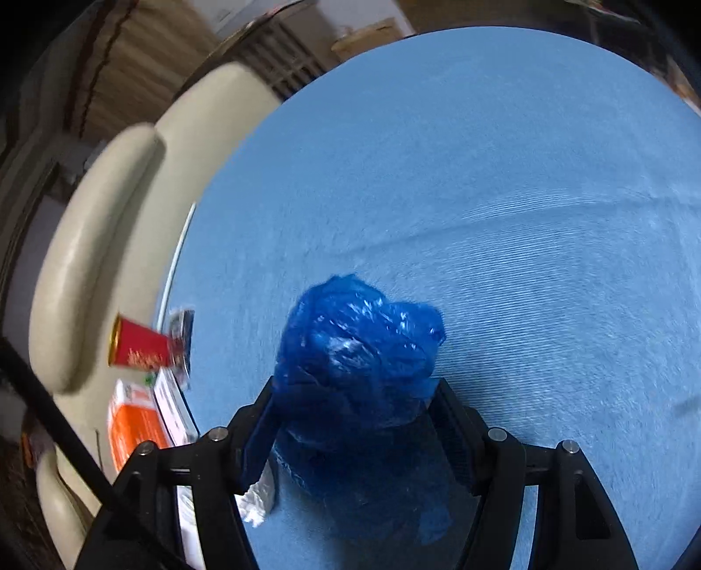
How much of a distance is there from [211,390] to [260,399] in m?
0.154

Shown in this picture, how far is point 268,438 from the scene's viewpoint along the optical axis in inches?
3.35

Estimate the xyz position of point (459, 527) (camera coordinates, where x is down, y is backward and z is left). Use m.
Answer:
(0.104, -0.090, -0.050)

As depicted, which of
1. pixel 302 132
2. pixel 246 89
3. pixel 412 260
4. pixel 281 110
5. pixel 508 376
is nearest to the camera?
pixel 508 376

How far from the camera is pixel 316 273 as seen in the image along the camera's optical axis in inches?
7.15

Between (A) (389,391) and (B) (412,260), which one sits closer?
(A) (389,391)

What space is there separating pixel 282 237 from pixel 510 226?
0.173m

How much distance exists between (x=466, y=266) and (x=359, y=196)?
9.8 cm

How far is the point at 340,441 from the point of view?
93mm

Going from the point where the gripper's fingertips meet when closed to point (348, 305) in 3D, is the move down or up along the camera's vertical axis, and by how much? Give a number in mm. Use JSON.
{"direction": "up", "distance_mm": 37}

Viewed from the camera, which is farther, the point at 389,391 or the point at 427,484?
the point at 427,484

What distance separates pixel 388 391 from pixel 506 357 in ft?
0.206

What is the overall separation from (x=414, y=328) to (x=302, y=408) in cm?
4.8

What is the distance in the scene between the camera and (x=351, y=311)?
0.086m

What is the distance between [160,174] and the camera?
0.354m

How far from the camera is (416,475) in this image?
109mm

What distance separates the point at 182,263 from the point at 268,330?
0.258 meters

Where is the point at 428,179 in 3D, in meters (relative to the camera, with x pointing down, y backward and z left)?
(-0.085, -0.158, -0.048)

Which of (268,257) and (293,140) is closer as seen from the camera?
(268,257)

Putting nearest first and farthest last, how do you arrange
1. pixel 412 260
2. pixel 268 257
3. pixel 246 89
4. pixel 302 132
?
1. pixel 412 260
2. pixel 268 257
3. pixel 302 132
4. pixel 246 89

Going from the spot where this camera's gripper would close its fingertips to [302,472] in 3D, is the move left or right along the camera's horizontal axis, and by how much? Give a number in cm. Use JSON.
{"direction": "left", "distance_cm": 2.6}

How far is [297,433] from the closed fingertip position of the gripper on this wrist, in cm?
4.3

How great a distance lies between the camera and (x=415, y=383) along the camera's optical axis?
0.277 ft

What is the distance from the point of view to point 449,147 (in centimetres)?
15.7

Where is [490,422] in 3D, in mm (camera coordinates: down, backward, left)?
(50, -102, -60)

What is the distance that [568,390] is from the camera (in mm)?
87

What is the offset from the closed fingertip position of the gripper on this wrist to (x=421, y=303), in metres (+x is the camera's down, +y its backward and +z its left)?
(-0.039, -0.008, -0.034)
